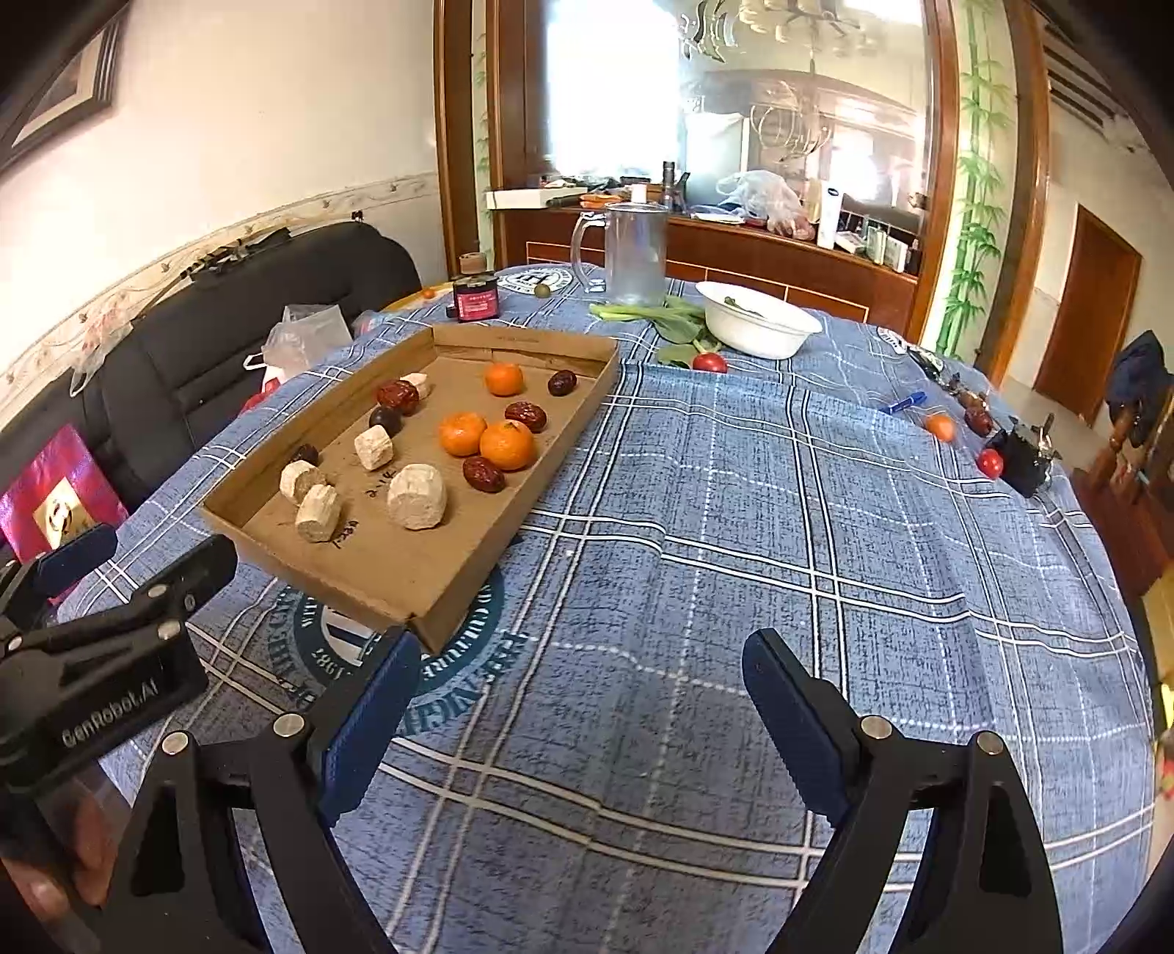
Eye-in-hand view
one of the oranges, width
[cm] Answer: 3.7 cm
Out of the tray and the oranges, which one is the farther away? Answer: the oranges
